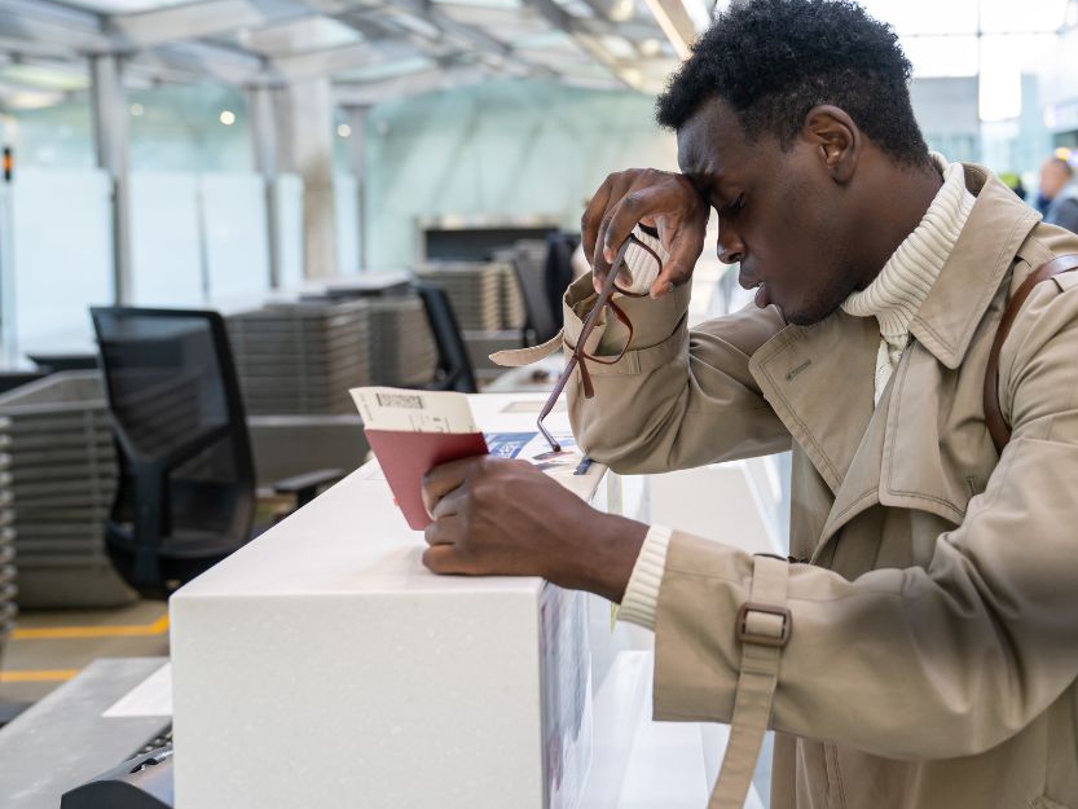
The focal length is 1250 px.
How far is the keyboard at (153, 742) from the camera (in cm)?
176.6
